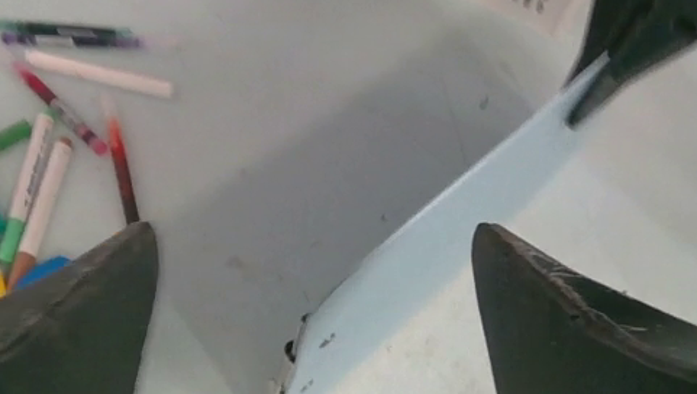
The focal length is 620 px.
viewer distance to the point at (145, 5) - 52.7 cm
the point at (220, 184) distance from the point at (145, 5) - 19.6 cm
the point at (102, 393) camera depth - 10.8 cm
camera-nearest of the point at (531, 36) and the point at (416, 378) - The point at (416, 378)
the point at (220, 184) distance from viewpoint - 44.8 cm
